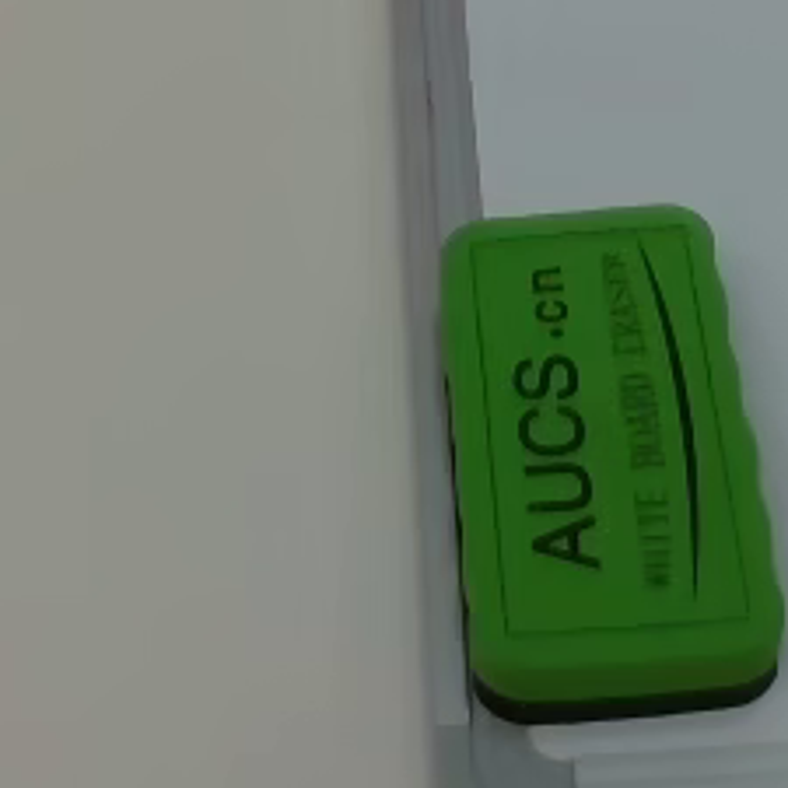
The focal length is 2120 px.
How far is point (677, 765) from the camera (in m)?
0.396
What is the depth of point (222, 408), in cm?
45.2
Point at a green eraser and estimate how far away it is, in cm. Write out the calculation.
Location: (621, 590)
Edges: (457, 477), (754, 451)
Apparent span = sqrt((754 - 457)^2 + (477 - 451)^2) = 298 px
True span ≈ 5.7 cm
Depth = focal length * true span / apparent span = 2120 * 5.7 / 298 = 40.6 cm
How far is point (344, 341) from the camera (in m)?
0.461
